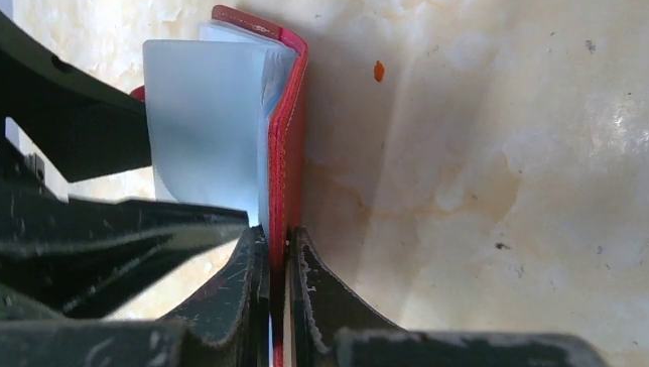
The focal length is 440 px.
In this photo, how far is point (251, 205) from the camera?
186 millimetres

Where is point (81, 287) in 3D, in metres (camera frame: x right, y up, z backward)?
(-0.091, -0.039, -0.157)

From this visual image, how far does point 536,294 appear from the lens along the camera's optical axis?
13.4cm

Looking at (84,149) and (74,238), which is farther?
(84,149)

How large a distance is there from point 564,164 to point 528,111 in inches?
0.71

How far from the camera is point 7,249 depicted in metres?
0.11

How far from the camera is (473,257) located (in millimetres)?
146

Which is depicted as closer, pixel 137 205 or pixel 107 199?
pixel 137 205

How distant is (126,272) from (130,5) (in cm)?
22.0

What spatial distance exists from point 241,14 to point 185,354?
199mm

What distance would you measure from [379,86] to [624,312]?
0.331 ft

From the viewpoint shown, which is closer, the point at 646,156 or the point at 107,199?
the point at 646,156

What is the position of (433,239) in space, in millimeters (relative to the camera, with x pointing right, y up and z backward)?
(38, -19, -156)

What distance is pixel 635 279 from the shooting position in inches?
4.60

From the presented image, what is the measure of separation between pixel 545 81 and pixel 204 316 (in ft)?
0.36

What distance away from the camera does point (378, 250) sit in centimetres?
17.3

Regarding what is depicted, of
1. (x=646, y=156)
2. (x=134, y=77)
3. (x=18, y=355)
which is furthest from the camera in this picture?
(x=134, y=77)

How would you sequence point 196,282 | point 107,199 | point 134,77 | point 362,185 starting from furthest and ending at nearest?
point 107,199 > point 134,77 > point 196,282 > point 362,185

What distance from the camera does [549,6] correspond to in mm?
122

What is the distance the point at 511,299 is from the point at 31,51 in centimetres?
18.2

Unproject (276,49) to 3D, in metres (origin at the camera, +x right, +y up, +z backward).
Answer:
(-0.020, 0.054, -0.175)

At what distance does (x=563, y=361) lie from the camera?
0.03 m

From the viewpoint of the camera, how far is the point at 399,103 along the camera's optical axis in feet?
0.52
